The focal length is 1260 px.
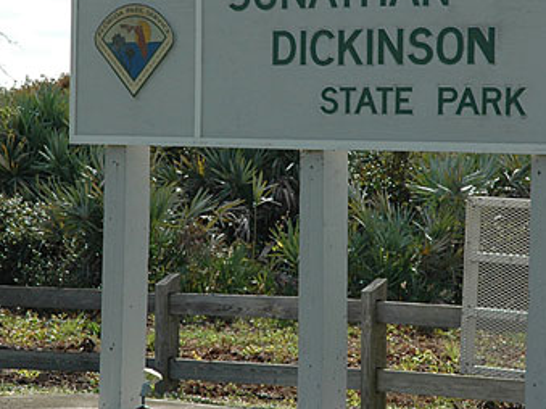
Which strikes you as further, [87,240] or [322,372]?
[87,240]

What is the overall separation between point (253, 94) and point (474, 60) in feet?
5.68

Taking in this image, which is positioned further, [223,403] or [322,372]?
[223,403]

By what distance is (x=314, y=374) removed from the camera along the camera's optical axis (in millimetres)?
9666

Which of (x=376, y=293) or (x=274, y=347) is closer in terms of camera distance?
(x=376, y=293)

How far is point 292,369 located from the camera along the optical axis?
12.2 metres

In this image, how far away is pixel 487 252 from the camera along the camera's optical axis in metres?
11.4

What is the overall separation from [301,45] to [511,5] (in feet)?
5.22

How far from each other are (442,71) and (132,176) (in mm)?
2808

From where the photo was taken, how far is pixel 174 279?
42.9ft

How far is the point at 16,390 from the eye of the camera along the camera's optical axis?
12.7 meters

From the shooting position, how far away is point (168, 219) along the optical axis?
18049 millimetres

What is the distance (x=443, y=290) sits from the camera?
16849mm

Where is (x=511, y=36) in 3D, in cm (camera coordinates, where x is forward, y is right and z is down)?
(872, 166, -117)

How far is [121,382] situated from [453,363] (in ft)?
18.1

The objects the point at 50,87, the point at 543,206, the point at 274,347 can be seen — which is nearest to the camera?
the point at 543,206

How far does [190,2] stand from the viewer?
9735 millimetres

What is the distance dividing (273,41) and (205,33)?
582mm

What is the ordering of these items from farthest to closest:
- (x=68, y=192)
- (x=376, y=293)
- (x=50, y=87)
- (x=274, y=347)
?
(x=50, y=87) > (x=68, y=192) > (x=274, y=347) > (x=376, y=293)

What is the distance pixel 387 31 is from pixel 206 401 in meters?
4.91

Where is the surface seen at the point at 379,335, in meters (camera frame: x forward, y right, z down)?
(11.95, 1.01, 1.25)

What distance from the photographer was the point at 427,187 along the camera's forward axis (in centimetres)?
1778

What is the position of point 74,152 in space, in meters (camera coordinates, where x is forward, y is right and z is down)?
(20.78, -3.27, -0.86)
